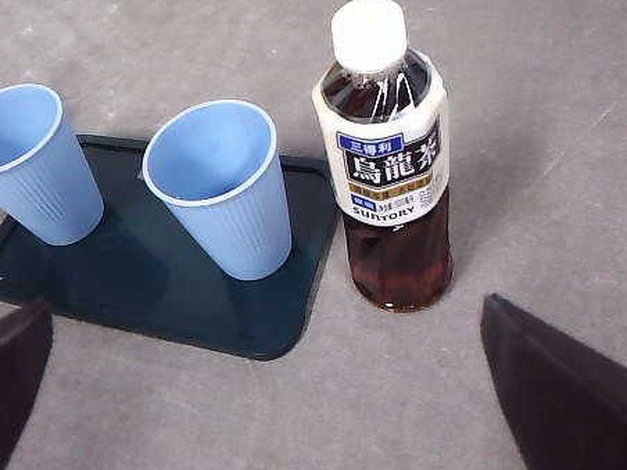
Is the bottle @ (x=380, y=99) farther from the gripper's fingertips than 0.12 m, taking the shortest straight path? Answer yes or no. Yes
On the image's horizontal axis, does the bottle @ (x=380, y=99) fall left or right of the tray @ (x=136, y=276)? Right
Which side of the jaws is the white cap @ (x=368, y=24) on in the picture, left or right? Right
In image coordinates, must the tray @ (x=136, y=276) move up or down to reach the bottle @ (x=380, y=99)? Up
